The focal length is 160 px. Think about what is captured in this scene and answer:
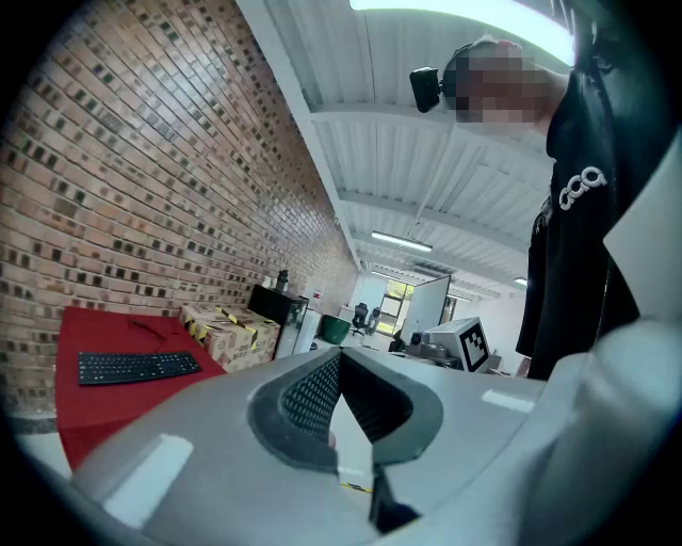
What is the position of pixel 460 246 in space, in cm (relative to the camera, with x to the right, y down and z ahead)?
(274.4, -51.9, 314.7)

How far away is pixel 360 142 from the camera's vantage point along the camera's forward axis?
5.331 feet

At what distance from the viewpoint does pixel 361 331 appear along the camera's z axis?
5.426 metres

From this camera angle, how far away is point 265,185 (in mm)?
1126

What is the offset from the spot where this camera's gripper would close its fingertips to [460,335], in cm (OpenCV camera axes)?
(14.6, 3.0, 5.9)

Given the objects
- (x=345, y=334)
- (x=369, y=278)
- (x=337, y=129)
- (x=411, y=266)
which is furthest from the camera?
(x=369, y=278)

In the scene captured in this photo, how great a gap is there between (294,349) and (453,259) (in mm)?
4302

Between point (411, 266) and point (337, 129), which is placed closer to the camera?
point (337, 129)

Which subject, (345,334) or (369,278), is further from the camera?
(369,278)

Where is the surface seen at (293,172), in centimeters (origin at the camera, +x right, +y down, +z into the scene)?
(-44.3, -93.2, 137.3)

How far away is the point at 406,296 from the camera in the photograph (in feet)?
18.623

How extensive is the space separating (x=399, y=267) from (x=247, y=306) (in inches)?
193.52

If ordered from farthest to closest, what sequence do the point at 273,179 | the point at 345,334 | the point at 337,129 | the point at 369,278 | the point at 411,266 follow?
the point at 369,278, the point at 411,266, the point at 345,334, the point at 337,129, the point at 273,179

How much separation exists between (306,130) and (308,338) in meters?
2.357

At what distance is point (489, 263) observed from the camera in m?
3.248

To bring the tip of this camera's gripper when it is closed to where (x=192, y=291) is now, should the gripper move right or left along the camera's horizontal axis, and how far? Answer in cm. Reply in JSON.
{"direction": "left", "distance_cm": 92.7}

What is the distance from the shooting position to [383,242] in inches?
166.47

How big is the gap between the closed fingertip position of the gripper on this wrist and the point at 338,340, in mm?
3870

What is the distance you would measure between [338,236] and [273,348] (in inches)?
96.61

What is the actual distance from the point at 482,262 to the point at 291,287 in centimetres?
452.7

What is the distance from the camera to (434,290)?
1776mm

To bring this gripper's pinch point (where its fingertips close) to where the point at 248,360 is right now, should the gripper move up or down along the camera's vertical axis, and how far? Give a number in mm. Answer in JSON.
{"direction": "down", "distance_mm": 551}

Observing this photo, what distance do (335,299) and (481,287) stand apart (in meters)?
5.344

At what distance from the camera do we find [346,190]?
2713 mm

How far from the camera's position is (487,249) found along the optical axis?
2.734 m

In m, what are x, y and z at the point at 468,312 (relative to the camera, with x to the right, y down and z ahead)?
(4.920, 1.666, 5.123)

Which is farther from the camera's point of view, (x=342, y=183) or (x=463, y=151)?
(x=342, y=183)
